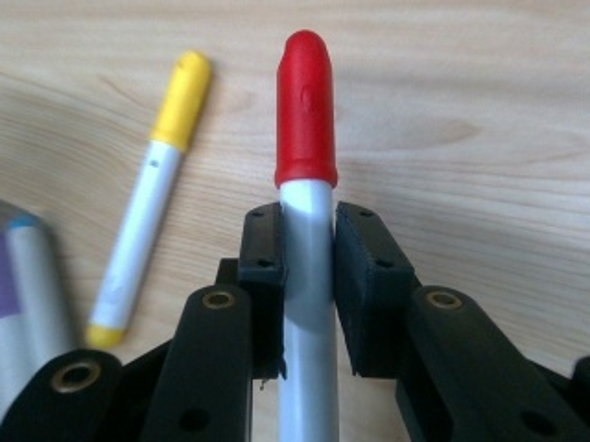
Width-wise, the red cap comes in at 1.6 centimetres.
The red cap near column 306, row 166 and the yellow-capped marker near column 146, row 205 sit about 9.3 centimetres from each other.
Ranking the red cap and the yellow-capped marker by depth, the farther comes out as the yellow-capped marker.
